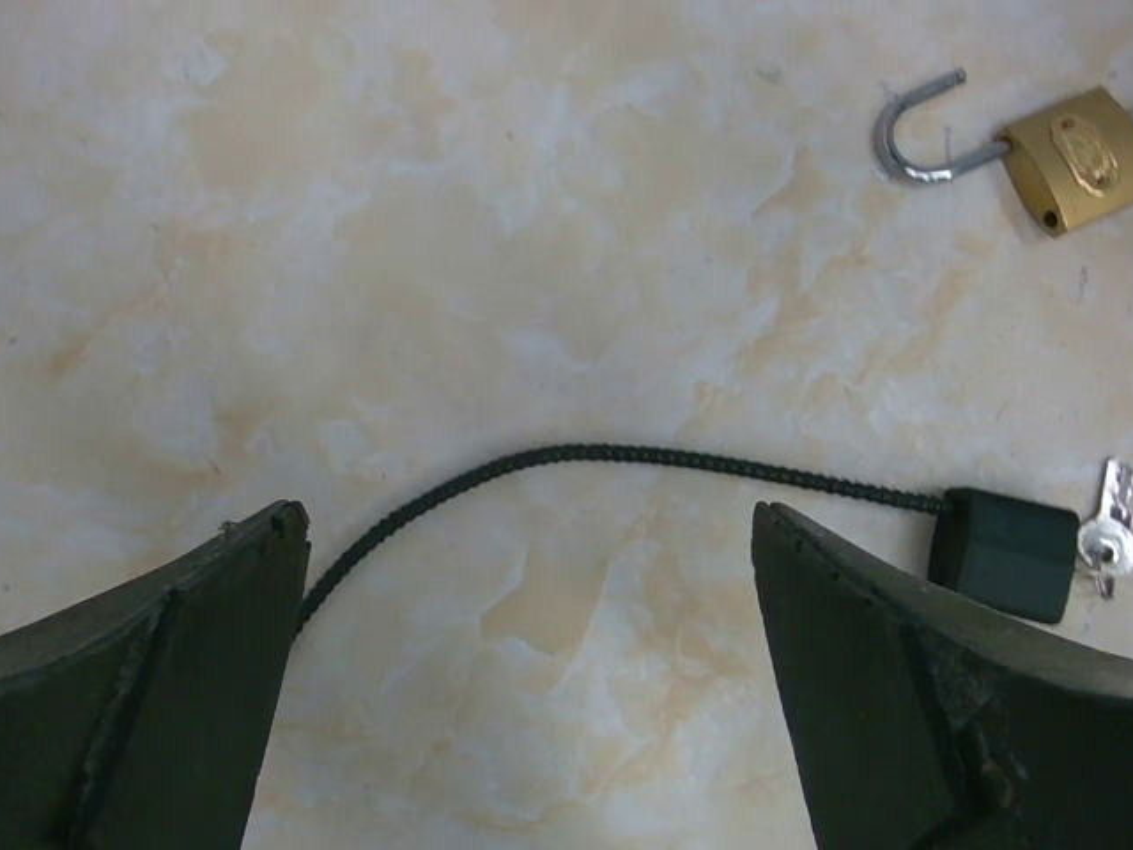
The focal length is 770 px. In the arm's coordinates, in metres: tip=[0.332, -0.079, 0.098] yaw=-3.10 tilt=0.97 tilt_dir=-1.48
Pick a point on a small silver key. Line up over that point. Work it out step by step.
Small silver key: at (1107, 535)
Spot straight below the gripper: (549, 517)
Error right in the image ≈ 0.166 m
Error up in the image ≈ -0.006 m
Image right, in the arm's axes = (cos(yaw), sin(yaw)) = (cos(-3.10), sin(-3.10)) = (-0.999, -0.042)
Image up, in the arm's axes = (-sin(yaw), cos(yaw)) = (0.042, -0.999)
Move = error right · image right + error up · image up = 0.166 · (-0.999, -0.042) + (-0.006) · (0.042, -0.999) = (-0.166, -0.001) m
Target = tip + move = (0.332, -0.079) + (-0.166, -0.001) = (0.166, -0.080) m
Length of the move = √((-0.166)² + (-0.001)²) = 0.166 m
Lined up already (within 0.02 m)? 0.166 ≥ 0.02, so no
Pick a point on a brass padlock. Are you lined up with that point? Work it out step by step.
Brass padlock: at (1080, 151)
Spot straight below the gripper: (549, 517)
Error right in the image ≈ 0.157 m
Error up in the image ≈ 0.106 m
Image right, in the arm's axes = (cos(yaw), sin(yaw)) = (cos(-3.10), sin(-3.10)) = (-0.999, -0.042)
Image up, in the arm's axes = (-sin(yaw), cos(yaw)) = (0.042, -0.999)
Move = error right · image right + error up · image up = 0.157 · (-0.999, -0.042) + 0.106 · (0.042, -0.999) = (-0.152, -0.112) m
Target = tip + move = (0.332, -0.079) + (-0.152, -0.112) = (0.180, -0.191) m
Length of the move = √((-0.152)² + (-0.112)²) = 0.189 m
Lined up (within 0.02 m)? 0.189 ≥ 0.02, so no
